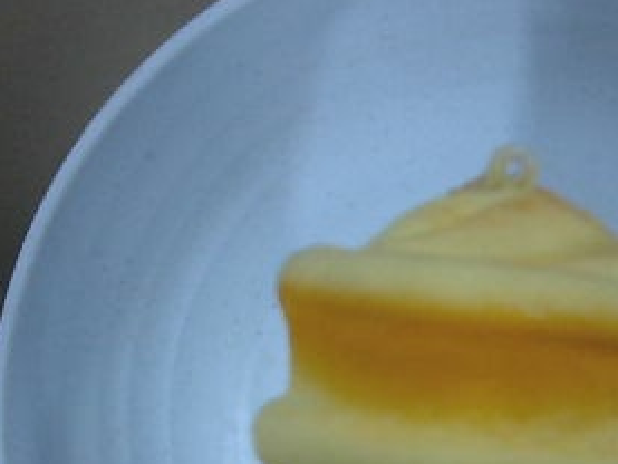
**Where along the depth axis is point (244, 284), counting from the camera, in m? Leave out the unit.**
0.212

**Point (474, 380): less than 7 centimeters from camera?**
Nope.

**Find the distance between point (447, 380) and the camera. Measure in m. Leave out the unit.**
0.106

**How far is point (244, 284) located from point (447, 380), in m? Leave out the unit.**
0.110

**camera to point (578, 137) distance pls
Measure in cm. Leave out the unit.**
19.8

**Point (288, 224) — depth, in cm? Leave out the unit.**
20.9

